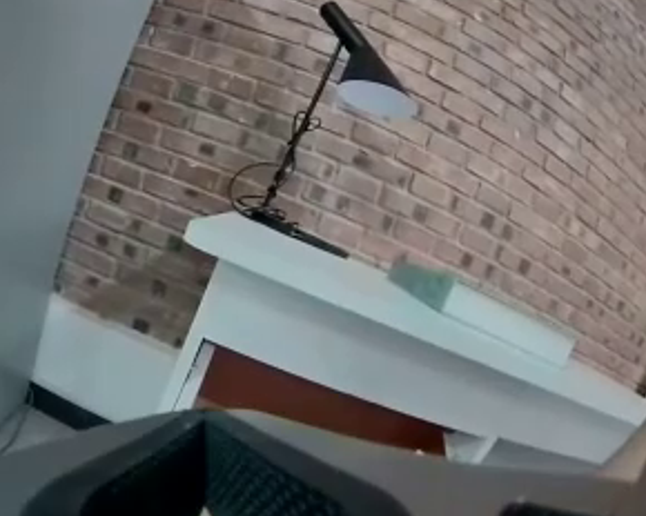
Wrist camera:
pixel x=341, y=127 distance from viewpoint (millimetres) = 773
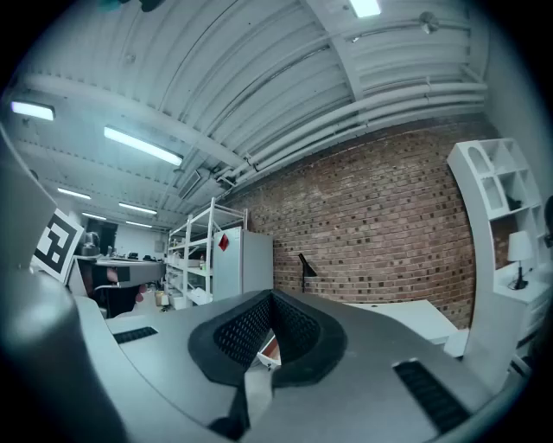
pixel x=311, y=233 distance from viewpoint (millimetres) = 1382
